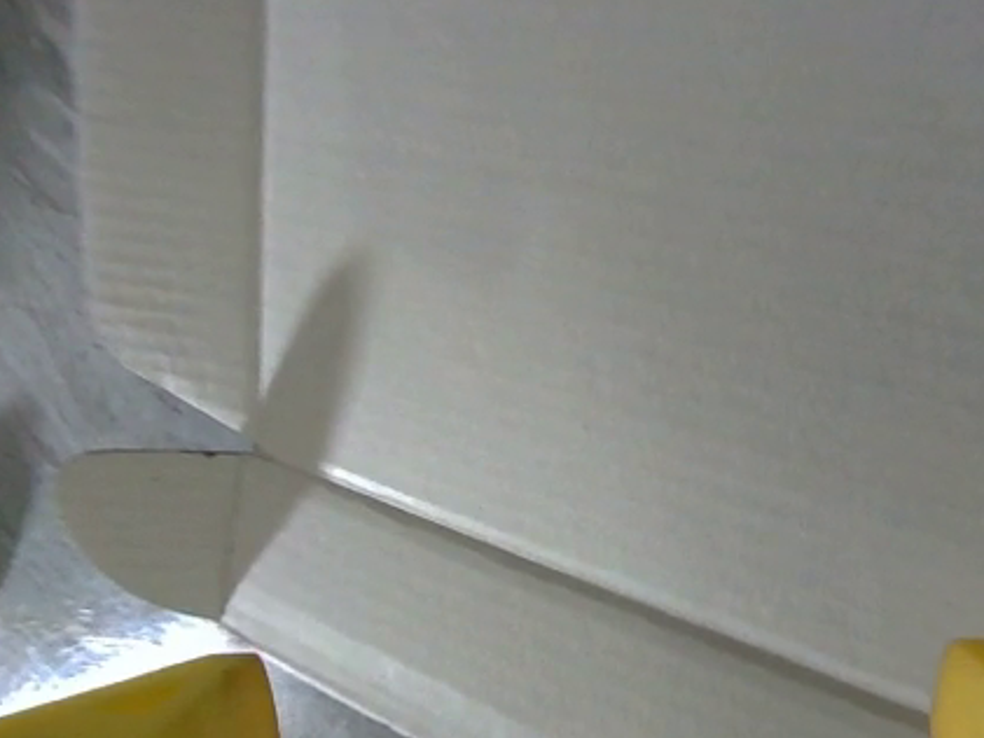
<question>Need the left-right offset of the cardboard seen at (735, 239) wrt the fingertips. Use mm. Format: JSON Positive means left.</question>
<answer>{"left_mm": -18}</answer>
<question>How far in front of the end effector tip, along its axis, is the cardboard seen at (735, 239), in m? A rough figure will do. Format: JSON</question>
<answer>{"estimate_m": 0.05}</answer>
